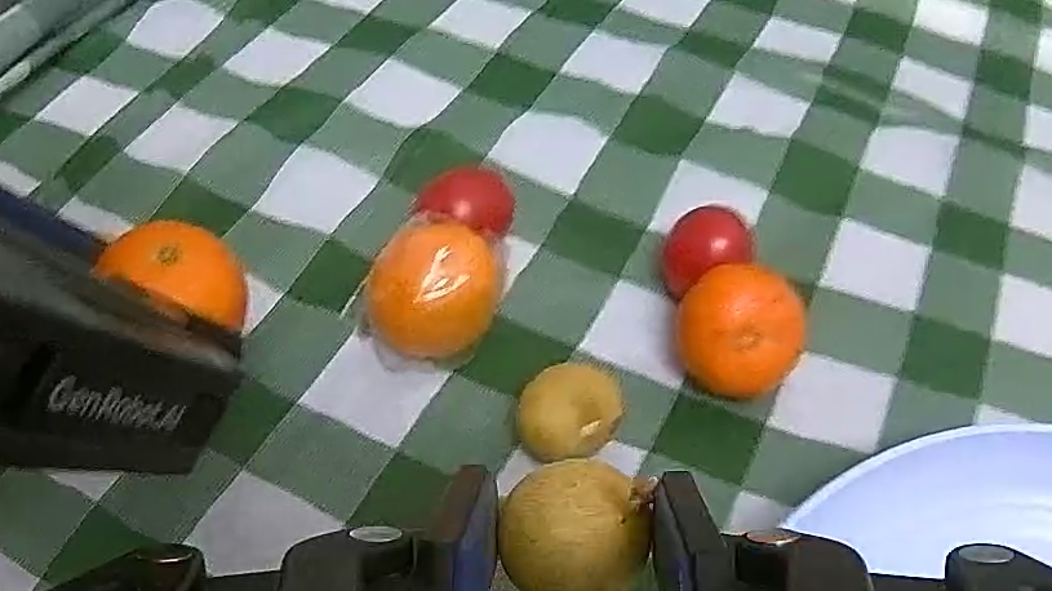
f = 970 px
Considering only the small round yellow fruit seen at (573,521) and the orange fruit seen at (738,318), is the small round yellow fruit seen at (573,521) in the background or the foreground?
the foreground
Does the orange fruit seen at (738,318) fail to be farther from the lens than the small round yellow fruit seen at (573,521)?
no
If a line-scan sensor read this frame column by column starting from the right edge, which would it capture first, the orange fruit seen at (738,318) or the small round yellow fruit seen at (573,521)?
the orange fruit
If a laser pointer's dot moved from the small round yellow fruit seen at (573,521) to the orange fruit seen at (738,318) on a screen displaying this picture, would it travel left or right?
right
